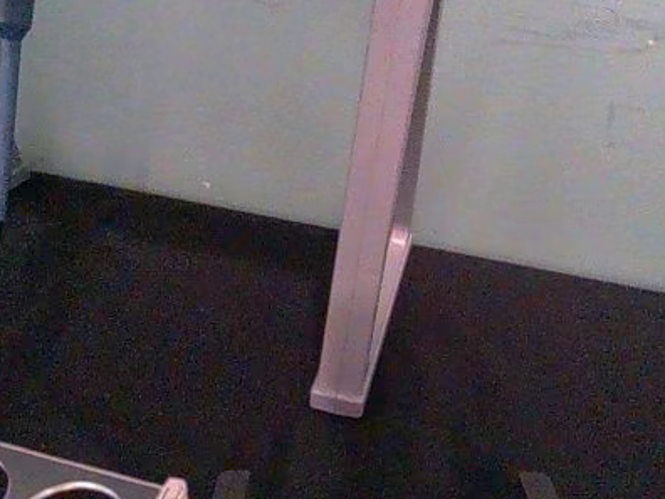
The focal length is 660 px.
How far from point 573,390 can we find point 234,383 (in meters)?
0.18

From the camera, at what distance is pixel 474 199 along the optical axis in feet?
1.45

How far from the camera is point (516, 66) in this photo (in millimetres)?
396

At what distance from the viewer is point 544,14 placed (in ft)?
1.25

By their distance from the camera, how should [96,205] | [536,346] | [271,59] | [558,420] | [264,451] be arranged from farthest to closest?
[96,205] → [271,59] → [536,346] → [558,420] → [264,451]

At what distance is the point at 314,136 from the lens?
1.479ft

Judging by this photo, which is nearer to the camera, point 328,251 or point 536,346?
point 536,346

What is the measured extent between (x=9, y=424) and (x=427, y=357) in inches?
8.08

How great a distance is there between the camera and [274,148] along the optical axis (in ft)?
1.51

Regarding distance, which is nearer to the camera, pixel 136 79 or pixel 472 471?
pixel 472 471

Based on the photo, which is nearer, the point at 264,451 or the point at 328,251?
the point at 264,451

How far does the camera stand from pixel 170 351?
34.1 cm

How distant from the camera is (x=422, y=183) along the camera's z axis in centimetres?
44.5

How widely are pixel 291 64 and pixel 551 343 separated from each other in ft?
0.78

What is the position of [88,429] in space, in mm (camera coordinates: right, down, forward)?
(-108, 80, 292)

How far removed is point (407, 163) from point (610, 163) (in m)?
0.13

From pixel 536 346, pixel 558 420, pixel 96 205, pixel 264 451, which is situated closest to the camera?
pixel 264 451

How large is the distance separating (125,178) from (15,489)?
1.128 ft

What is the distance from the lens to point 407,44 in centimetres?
26.0

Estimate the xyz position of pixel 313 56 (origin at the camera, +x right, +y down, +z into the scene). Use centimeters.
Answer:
(-1.2, -12.1, 42.4)

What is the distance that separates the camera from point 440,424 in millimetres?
313

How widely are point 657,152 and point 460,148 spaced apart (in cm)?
12.0

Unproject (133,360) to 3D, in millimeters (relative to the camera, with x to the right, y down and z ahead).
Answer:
(-100, 56, 334)
